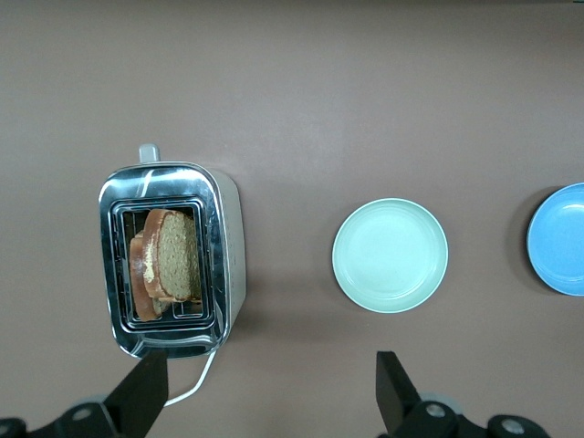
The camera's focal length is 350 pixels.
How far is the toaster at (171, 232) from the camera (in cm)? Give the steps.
Real size ~ 24.6 cm
Opposite edges: (166, 162), (181, 356)
Size in the image = sqrt((181 - 166)**2 + (356 - 162)**2) = 195 px
Depth = focal length * real size / size in the image = 350 * 24.6 / 195 = 44.2 cm
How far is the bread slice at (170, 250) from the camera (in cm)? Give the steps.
Real size ~ 10.3 cm
Opposite edges: (169, 210), (172, 299)
Size in the image = sqrt((172 - 169)**2 + (299 - 210)**2) = 89 px
Depth = focal length * real size / size in the image = 350 * 10.3 / 89 = 40.5 cm
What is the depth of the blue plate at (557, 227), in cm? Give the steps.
Real size ~ 16.7 cm
Opposite edges: (555, 192), (555, 288)
Size in the image = 288 - 192 = 96 px
Depth = focal length * real size / size in the image = 350 * 16.7 / 96 = 60.9 cm
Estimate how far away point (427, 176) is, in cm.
61.4
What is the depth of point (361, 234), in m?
0.616
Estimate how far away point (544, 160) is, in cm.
61.3
